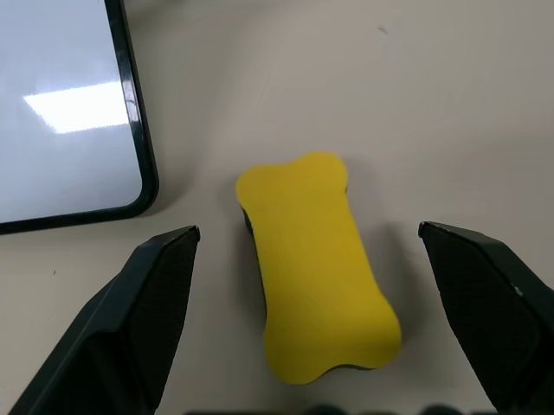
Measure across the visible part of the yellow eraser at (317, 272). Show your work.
True span ≈ 6.1 cm
Endpoints: (293, 161), (338, 366)
Span in pixels = √((338 - 293)² + (366 - 161)²) = 210 px
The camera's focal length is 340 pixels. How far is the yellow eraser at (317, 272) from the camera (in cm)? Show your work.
Distance = focal length · true span / span in pixels = 340 · 6.1 / 210 = 9.9 cm
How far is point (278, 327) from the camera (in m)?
0.090
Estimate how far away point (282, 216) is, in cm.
10.3
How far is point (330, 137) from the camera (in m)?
0.125
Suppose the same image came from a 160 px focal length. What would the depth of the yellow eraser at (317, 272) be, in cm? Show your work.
Distance = focal length · true span / span in pixels = 160 · 6.1 / 210 = 4.6 cm
